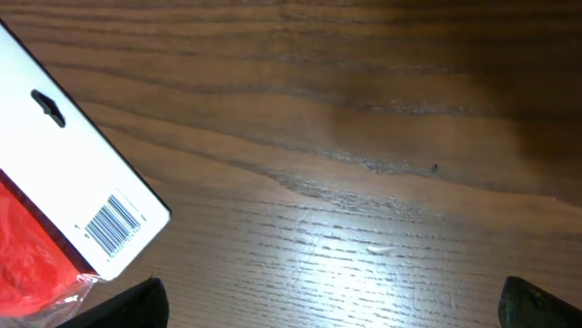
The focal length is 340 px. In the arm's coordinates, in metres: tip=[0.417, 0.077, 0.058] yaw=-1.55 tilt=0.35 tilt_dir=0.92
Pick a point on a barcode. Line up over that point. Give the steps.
Barcode: at (114, 227)
Where the gripper would land: (367, 230)
Gap right in the image: about -0.149 m
Gap up in the image: about -0.014 m
Image right, in the arm's axes = (cos(yaw), sin(yaw)) = (cos(-1.55), sin(-1.55)) = (0.021, -1.000)
Image up, in the arm's axes = (-sin(yaw), cos(yaw)) = (1.000, 0.021)
Move = gap right * image right + gap up * image up = -0.149 * (0.021, -1.000) + (-0.014) * (1.000, 0.021) = (-0.017, 0.149) m
Target = tip + move = (0.417, 0.077) + (-0.017, 0.149) = (0.400, 0.226) m
Length of the move = sqrt((-0.017)^2 + 0.149^2) = 0.150 m
Lined up to begin with (within 0.02 m)? 0.150 >= 0.02, so no
